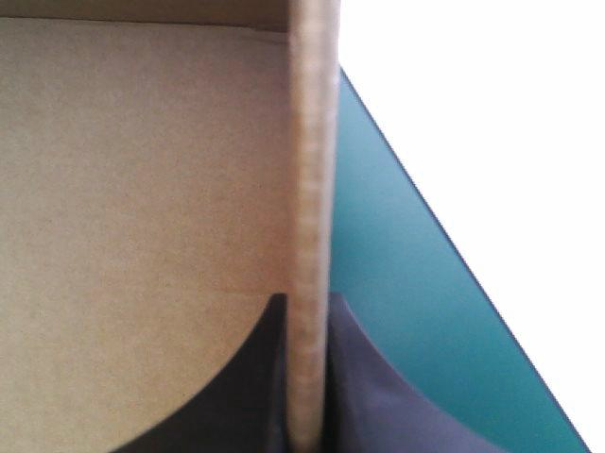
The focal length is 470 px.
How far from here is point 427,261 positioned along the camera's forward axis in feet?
0.84

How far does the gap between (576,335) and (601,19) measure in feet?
0.56

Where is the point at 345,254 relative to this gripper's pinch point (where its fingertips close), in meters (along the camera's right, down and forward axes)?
(0.023, -0.004, 0.136)

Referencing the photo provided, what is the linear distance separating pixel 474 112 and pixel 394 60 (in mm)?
51

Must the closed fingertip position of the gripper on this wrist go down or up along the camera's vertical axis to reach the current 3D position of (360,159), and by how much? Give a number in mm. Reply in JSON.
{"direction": "up", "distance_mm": 57}

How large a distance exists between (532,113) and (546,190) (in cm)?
4.2

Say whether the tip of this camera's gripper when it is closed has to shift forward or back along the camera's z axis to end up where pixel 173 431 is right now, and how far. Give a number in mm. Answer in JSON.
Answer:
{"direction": "back", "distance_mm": 59}

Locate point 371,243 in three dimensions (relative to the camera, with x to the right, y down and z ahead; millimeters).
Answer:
(39, 22, 258)

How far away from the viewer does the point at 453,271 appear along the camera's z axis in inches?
10.11

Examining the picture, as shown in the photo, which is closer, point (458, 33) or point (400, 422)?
point (400, 422)

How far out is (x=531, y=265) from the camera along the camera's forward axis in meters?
0.26

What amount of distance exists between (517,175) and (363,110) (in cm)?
9.0

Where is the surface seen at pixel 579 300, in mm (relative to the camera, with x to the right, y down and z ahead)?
(150, 52, 255)

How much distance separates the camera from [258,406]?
0.07 meters

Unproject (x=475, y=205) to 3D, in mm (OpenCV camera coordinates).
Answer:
(94, 0, 255)

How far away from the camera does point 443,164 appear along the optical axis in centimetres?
25.5

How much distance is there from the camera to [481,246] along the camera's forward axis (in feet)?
0.84

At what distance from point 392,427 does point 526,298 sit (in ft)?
0.72

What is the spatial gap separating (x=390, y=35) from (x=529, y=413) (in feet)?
0.72

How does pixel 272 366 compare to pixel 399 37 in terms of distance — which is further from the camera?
pixel 399 37

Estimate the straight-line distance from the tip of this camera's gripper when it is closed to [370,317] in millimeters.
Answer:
145

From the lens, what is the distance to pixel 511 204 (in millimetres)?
254

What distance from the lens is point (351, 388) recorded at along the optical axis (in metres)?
0.08

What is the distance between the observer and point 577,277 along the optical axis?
10.01 inches

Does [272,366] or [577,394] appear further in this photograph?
[577,394]
